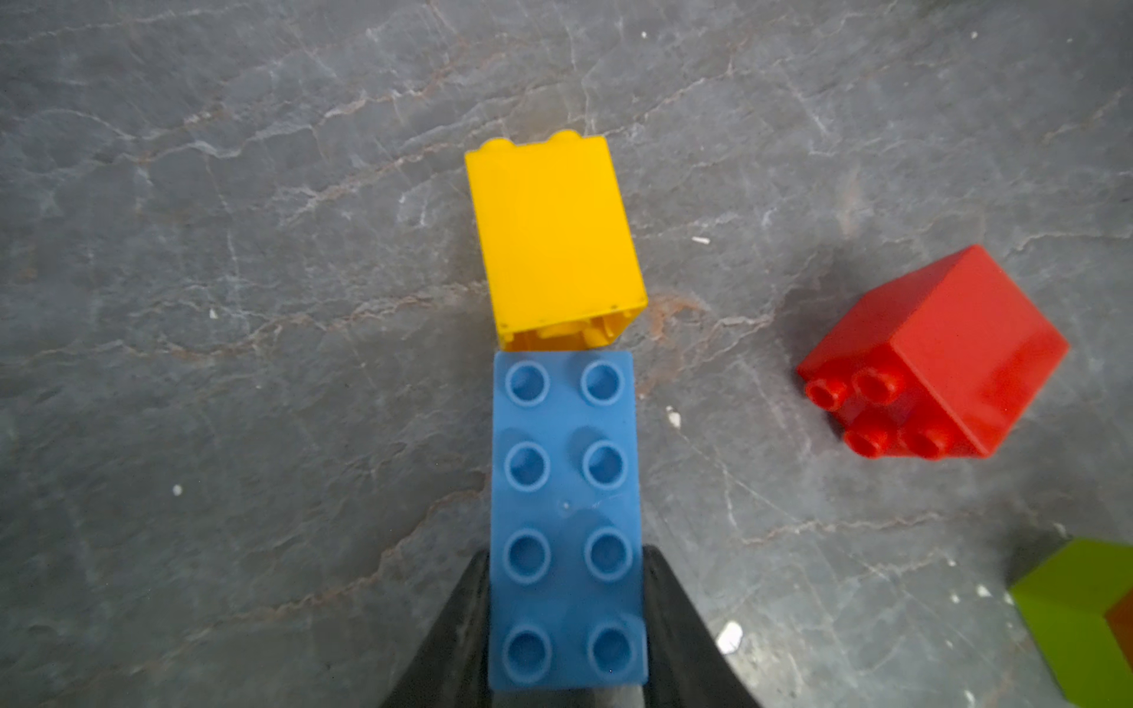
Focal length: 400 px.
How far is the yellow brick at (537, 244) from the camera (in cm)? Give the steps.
Physical size ≈ 3.2 cm
Edges: (482, 255), (629, 227)
Size in pixels = √((629 − 482)² + (255 − 227)²) = 150 px
Distance = focal length × physical size ÷ size in pixels = 400 × 3.2 ÷ 150 = 8.5 cm
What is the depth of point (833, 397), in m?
0.106
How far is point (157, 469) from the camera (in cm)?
9.3
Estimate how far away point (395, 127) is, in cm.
11.7
